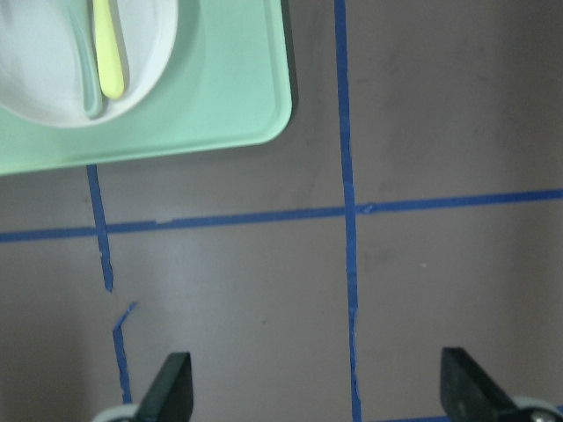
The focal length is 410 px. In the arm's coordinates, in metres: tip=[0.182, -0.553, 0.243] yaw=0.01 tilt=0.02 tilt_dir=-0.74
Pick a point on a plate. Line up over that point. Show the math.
Plate: pixel (40, 68)
Where the gripper would land: (293, 240)
Error right in the picture ≈ -0.225 m
Error up in the picture ≈ 0.167 m
Picture right, in the arm's axes = (cos(yaw), sin(yaw)) = (cos(0.01), sin(0.01)) = (1.000, 0.010)
Picture up, in the arm's axes = (-sin(yaw), cos(yaw)) = (-0.010, 1.000)
Move = error right * picture right + error up * picture up = -0.225 * (1.000, 0.010) + 0.167 * (-0.010, 1.000) = (-0.227, 0.165) m
Goal = tip + move = (0.182, -0.553) + (-0.227, 0.165) = (-0.045, -0.388) m
Distance to move = sqrt((-0.227)^2 + 0.165^2) = 0.281 m
Already lined up (within 0.02 m)? 0.281 >= 0.02, so no
